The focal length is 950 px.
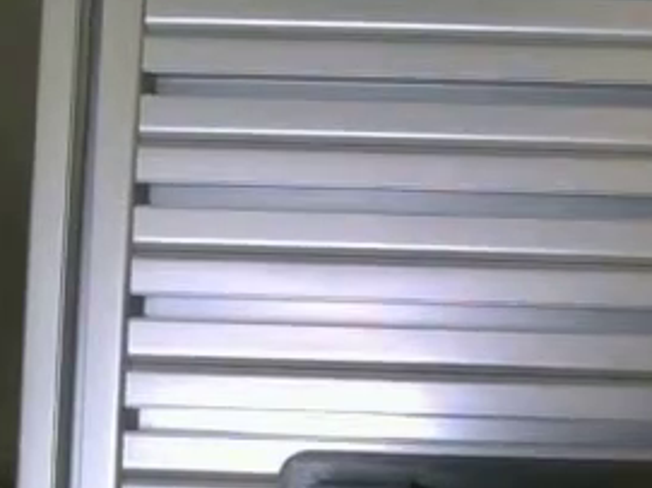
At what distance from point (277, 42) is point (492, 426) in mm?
156

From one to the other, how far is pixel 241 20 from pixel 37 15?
1050mm

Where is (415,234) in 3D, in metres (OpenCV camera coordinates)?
(0.031, -0.003, 0.333)

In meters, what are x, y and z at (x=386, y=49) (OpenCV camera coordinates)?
(0.022, -0.068, 0.348)

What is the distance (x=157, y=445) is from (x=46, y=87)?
0.134 meters

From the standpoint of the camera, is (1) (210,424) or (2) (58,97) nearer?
(1) (210,424)

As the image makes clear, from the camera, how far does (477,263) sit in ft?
1.076

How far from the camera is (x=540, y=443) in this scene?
31.2cm

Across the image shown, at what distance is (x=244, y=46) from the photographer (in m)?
0.358

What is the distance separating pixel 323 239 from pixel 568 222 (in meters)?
0.086

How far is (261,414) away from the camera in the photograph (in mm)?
331

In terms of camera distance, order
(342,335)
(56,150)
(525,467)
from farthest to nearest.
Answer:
1. (56,150)
2. (342,335)
3. (525,467)

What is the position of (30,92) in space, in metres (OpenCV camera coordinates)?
(-0.373, -0.188, 1.314)

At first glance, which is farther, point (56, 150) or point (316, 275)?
point (56, 150)

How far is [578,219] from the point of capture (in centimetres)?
32.5

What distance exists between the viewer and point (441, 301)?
328 mm

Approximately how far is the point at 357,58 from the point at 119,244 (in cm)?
10.7

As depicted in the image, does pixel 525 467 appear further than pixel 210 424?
No

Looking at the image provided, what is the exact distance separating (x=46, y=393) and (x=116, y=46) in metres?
0.126

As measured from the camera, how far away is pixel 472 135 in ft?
1.105

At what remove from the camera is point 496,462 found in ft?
1.012

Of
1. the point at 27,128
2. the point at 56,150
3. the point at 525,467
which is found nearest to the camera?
the point at 525,467

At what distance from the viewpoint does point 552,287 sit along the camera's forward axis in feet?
1.056
